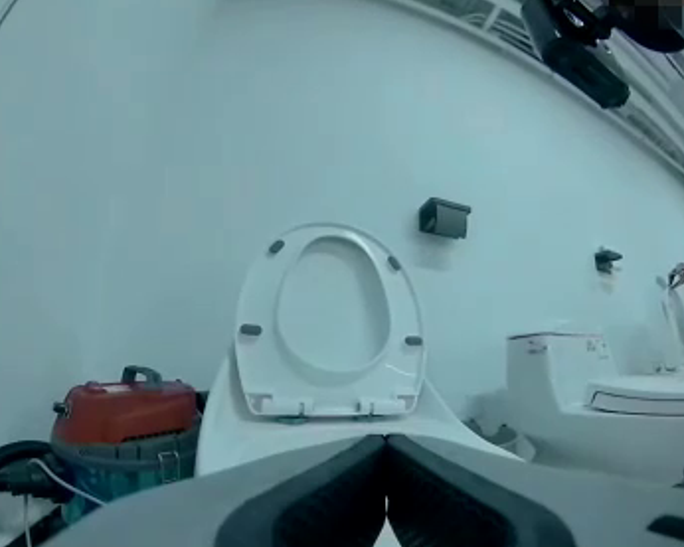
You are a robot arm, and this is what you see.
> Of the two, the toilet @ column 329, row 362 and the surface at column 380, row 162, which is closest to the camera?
the toilet @ column 329, row 362
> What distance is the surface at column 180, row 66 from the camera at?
about 106.6 cm
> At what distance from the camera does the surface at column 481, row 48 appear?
about 157.6 cm
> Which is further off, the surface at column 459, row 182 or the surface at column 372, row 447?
the surface at column 459, row 182
